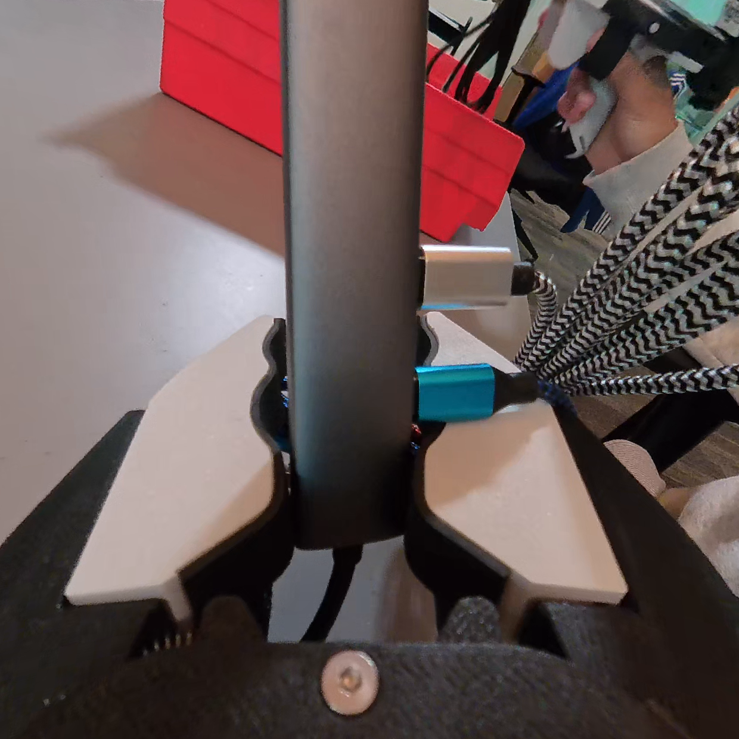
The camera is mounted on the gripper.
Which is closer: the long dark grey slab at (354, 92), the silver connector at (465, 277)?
long dark grey slab
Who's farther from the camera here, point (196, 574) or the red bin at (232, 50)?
red bin at (232, 50)
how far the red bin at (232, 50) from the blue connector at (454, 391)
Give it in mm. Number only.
363
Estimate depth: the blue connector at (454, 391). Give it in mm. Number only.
87
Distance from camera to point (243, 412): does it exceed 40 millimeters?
yes
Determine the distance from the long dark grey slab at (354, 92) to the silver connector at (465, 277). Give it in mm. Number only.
40
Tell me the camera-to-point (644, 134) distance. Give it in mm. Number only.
385
